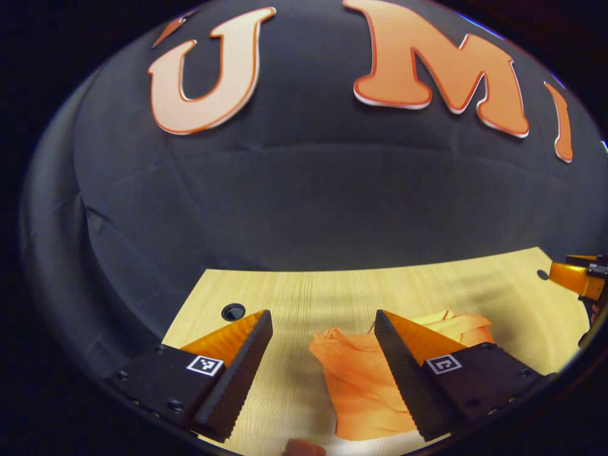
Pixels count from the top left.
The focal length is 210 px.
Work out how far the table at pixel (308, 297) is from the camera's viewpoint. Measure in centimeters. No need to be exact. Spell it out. forty-six centimetres
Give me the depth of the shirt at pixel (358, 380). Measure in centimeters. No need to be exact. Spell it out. twenty-four centimetres
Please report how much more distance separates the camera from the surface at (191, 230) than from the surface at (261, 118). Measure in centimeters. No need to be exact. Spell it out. fifteen centimetres
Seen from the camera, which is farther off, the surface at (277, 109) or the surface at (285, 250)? the surface at (285, 250)
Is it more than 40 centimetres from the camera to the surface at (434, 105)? no
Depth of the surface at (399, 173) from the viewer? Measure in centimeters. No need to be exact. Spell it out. thirty-one centimetres
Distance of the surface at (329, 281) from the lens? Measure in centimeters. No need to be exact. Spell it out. fifty centimetres
